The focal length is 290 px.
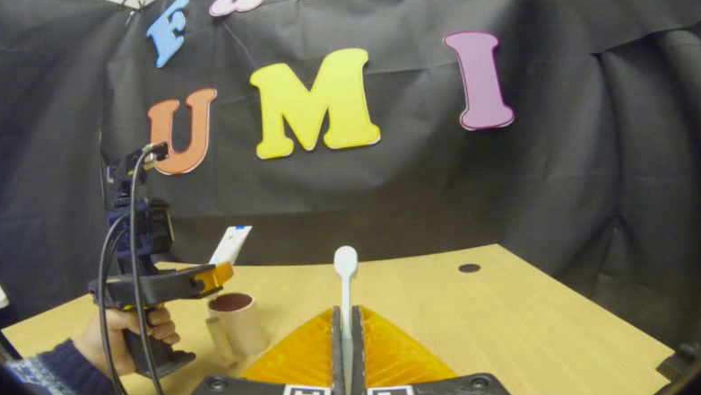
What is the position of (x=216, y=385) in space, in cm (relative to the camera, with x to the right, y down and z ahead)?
(-4.2, 6.9, 6.5)

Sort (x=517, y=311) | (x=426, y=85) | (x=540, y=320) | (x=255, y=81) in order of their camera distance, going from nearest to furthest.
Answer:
(x=540, y=320)
(x=517, y=311)
(x=426, y=85)
(x=255, y=81)

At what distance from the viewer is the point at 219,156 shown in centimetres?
85.3

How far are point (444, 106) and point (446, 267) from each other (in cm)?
46.0

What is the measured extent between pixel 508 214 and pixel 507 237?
0.257ft

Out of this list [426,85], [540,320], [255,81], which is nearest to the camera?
[540,320]

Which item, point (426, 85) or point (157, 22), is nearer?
point (426, 85)

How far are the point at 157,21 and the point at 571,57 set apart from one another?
5.339ft

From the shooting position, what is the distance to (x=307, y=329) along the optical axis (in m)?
0.120

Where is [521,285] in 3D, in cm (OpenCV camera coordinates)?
(33.9, 20.5, 47.7)

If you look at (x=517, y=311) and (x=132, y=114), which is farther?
(x=132, y=114)

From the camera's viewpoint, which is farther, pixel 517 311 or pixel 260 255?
pixel 260 255

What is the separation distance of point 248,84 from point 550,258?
1104mm

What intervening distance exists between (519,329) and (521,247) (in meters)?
0.428

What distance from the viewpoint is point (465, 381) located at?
0.067 metres

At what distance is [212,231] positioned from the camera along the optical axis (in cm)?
87.9

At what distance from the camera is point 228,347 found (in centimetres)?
33.9

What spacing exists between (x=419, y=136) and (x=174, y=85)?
35.89 inches

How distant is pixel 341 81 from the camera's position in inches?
29.50

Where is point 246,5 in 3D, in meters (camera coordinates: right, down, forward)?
(-0.383, -0.784, 0.775)

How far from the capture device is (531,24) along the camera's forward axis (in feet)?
1.828

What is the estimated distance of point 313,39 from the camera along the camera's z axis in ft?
2.478

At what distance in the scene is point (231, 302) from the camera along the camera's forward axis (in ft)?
1.304
